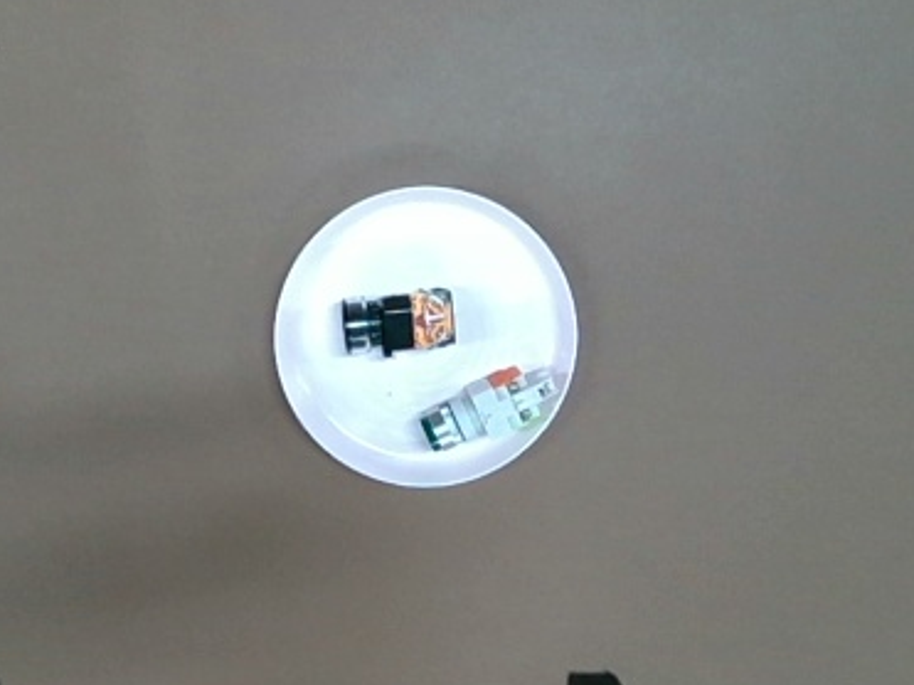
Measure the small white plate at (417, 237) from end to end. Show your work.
Actual span ≈ 18.7 cm
Opposite edges: (274, 337), (575, 337)
Span in pixels = 575 - 274 = 301 px
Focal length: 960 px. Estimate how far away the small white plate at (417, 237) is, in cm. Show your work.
Distance = focal length × actual span / span in pixels = 960 × 18.7 / 301 = 59.6 cm
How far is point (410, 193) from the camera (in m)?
0.589
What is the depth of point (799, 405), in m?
0.602
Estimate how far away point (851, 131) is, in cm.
58.0
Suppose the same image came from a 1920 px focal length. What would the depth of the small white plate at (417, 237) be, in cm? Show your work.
Distance = focal length × actual span / span in pixels = 1920 × 18.7 / 301 = 119.3 cm
